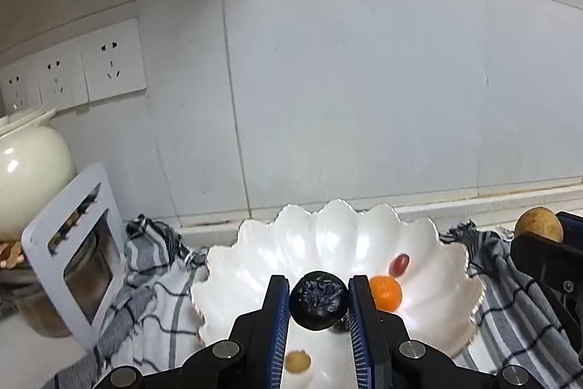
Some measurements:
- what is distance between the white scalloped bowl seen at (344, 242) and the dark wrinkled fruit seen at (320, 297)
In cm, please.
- Close to 31.7 cm.
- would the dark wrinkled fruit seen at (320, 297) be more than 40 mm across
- no
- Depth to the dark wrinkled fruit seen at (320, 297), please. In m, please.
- Somewhere near 0.117 m.
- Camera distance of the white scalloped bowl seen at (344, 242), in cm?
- Its depth is about 43.2 cm.
